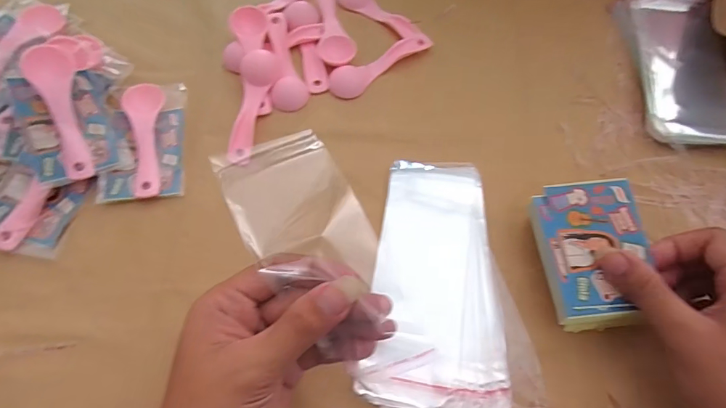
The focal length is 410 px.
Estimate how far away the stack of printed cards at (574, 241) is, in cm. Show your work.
Edges: (589, 181), (589, 330)
Real span across the line of sight ~ 10.9 cm
Span in pixels = 330 - 181 = 149 px
Distance from the camera = focal length * real span / span in pixels = 410 * 10.9 / 149 = 30.0 cm
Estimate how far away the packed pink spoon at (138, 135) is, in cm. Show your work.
Edges: (141, 83), (141, 198)
Real span across the line of sight ~ 10.0 cm
Span in pixels = 198 - 83 = 115 px
Distance from the camera = focal length * real span / span in pixels = 410 * 10.0 / 115 = 35.7 cm
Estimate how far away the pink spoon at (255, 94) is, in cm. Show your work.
Edges: (261, 48), (244, 158)
Real span across the line of sight ~ 10.0 cm
Span in pixels = sqrt((261 - 244)**2 + (158 - 48)**2) = 111 px
Distance from the camera = focal length * real span / span in pixels = 410 * 10.0 / 111 = 36.9 cm
